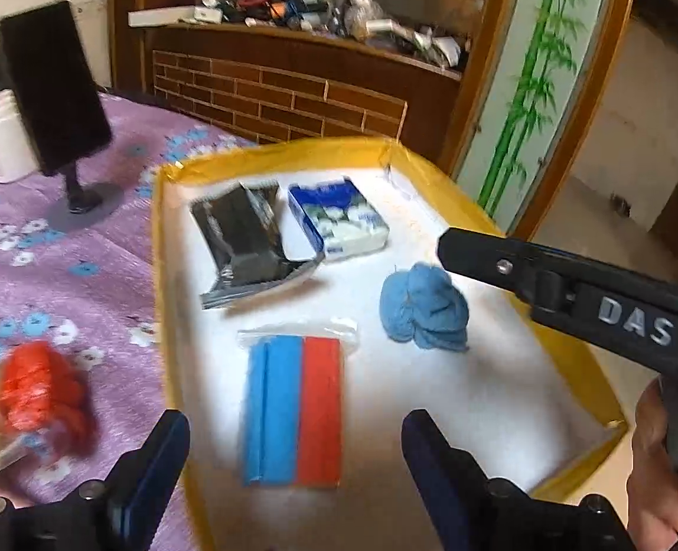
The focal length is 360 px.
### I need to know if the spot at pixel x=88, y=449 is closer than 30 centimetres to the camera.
yes

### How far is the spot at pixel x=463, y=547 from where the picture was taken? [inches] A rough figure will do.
2 inches

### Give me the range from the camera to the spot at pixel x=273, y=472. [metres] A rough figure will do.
0.14 metres

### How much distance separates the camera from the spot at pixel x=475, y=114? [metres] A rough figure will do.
0.78 metres

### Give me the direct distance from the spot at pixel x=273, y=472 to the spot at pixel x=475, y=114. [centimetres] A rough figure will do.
87 centimetres

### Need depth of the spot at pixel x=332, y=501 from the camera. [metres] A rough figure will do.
0.15 metres

